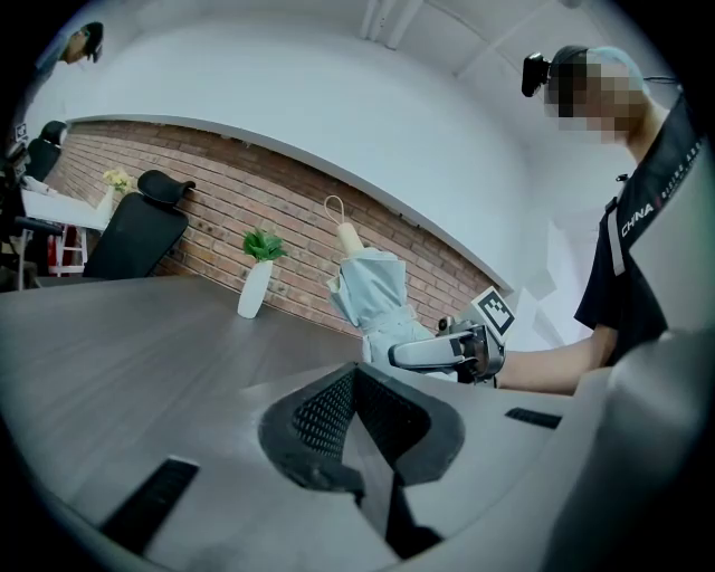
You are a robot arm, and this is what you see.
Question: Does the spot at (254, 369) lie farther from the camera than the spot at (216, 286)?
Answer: No

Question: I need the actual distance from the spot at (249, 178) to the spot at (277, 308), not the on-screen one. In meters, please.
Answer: My estimate is 0.652 meters.

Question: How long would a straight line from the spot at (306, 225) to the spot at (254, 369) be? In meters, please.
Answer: Straight line: 0.640 meters.

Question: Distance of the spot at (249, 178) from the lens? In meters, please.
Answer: 0.657 meters.

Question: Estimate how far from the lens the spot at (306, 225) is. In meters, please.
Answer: It's about 0.750 meters away.

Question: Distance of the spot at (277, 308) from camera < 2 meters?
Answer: Yes

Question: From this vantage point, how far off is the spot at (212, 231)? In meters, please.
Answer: Depth: 0.631 meters.

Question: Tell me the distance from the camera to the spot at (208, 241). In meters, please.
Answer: About 0.628 meters from the camera.

